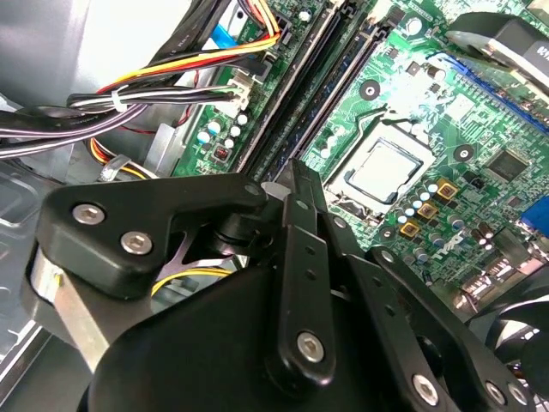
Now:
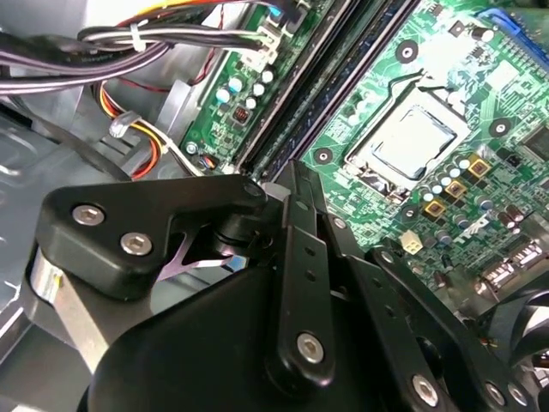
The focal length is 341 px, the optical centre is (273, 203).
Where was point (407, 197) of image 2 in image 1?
[382, 220]
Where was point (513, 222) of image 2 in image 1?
[484, 239]
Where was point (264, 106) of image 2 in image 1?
[243, 144]
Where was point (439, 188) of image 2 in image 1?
[412, 210]
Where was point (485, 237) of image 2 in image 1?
[462, 252]
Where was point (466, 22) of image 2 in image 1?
[421, 62]
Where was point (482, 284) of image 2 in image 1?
[463, 297]
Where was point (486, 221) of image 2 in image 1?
[461, 238]
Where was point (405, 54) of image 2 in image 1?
[368, 92]
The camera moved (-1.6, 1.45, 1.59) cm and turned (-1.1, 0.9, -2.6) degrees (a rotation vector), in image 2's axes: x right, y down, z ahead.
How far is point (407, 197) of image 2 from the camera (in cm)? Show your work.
Match in image 1: (382, 220)
Lens distortion: small
With the camera's turn undone = (382, 220) rotated by (1.1, -0.9, 2.6) degrees = (375, 218)
Shift in x = 375 - 407 = -32 px
Pixels from centre = 375 - 273 = 102 px
Depth = (focal length · move right - pixels from centre · move ahead) / shift = (341 · (-1.6) - 102 · 1.59) / (-32) = (-545.6 - 162.18) / (-32) = -707.78 / (-32) = 22.1 cm
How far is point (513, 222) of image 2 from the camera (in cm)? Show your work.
Match in image 1: (484, 239)
Lens distortion: small
With the camera's turn undone = (484, 239) rotated by (1.1, -0.9, 2.6) degrees = (475, 241)
Shift in x = 475 - 513 = -38 px
Pixels from centre = 475 - 273 = 202 px
Depth = (focal length · move right - pixels from centre · move ahead) / shift = (341 · (-1.6) - 202 · 1.59) / (-38) = (-545.6 - 321.18) / (-38) = -866.78 / (-38) = 22.8 cm
